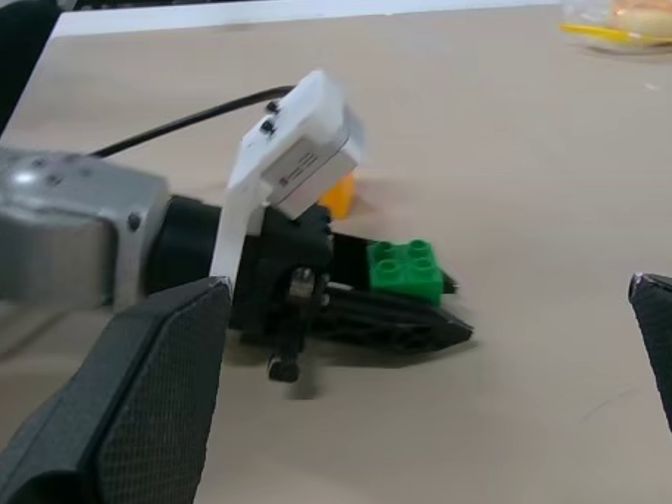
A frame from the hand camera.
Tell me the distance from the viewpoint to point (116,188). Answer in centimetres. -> 22.8 centimetres.
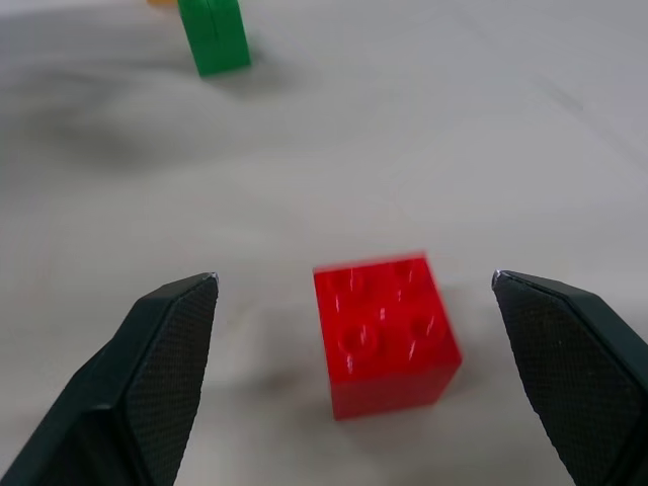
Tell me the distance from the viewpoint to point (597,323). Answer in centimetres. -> 6.8 centimetres.
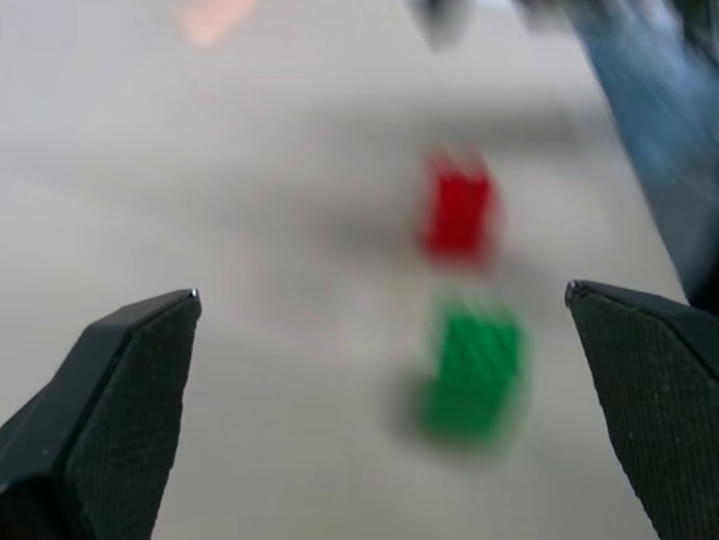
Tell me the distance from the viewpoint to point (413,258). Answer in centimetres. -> 26.2 centimetres.
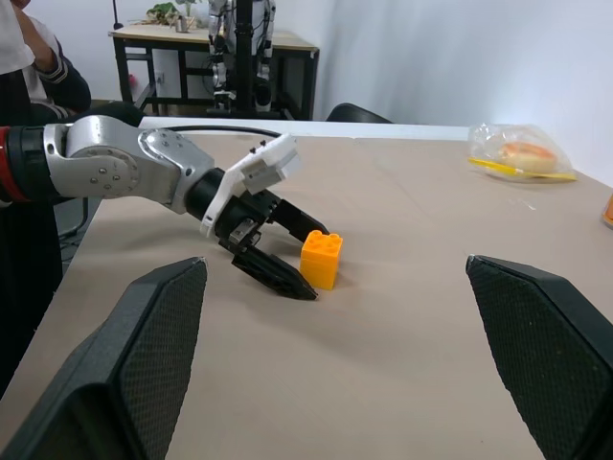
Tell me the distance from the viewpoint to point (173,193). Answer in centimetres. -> 31.8 centimetres.
